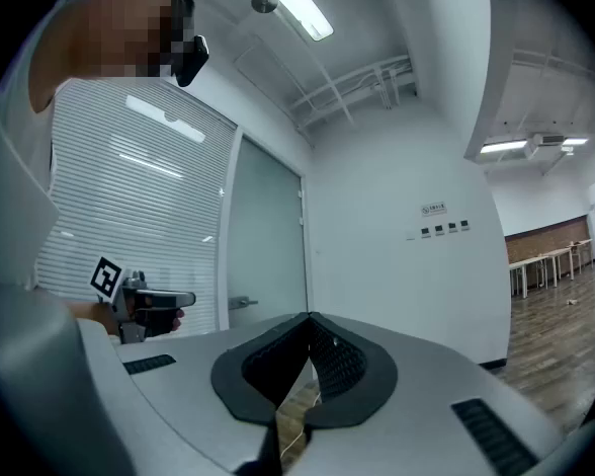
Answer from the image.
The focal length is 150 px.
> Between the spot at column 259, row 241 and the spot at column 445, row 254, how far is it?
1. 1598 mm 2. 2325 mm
1.
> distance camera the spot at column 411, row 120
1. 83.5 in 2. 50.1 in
2.
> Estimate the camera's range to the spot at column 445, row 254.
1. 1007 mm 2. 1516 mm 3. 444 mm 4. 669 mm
1.
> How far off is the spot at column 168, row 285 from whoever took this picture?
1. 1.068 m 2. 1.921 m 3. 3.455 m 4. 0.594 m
4.
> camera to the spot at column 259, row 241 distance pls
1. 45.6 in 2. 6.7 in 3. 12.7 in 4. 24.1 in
1.
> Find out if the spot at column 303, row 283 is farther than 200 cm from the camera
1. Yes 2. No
2.
